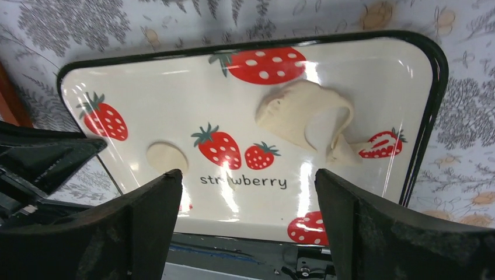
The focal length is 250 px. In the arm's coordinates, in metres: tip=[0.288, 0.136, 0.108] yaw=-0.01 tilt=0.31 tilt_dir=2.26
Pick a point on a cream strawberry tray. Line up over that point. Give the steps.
Cream strawberry tray: at (250, 114)
Where the gripper would land: (272, 97)
Error right in the picture ≈ -0.021 m
Error up in the picture ≈ -0.020 m
Picture right, in the arm's axes = (cos(yaw), sin(yaw)) = (cos(-0.01), sin(-0.01)) = (1.000, -0.010)
Picture up, in the arm's axes = (-sin(yaw), cos(yaw)) = (0.010, 1.000)
Move = error right × picture right + error up × picture up = -0.021 × (1.000, -0.010) + (-0.020) × (0.010, 1.000) = (-0.021, -0.020) m
Goal = tip + move = (0.288, 0.136) + (-0.021, -0.020) = (0.267, 0.116) m
Length of the move = √((-0.021)² + (-0.020)²) = 0.029 m
Lined up before the move (within 0.02 m)? 0.029 ≥ 0.02, so no
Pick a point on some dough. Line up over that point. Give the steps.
Dough: at (166, 157)
Where the gripper would land: (272, 97)
Error right in the picture ≈ -0.126 m
Error up in the picture ≈ -0.092 m
Picture right, in the arm's axes = (cos(yaw), sin(yaw)) = (cos(-0.01), sin(-0.01)) = (1.000, -0.010)
Picture up, in the arm's axes = (-sin(yaw), cos(yaw)) = (0.010, 1.000)
Move = error right × picture right + error up × picture up = -0.126 × (1.000, -0.010) + (-0.092) × (0.010, 1.000) = (-0.127, -0.091) m
Goal = tip + move = (0.288, 0.136) + (-0.127, -0.091) = (0.161, 0.045) m
Length of the move = √((-0.127)² + (-0.091)²) = 0.156 m
Lined up before the move (within 0.02 m)? 0.156 ≥ 0.02, so no
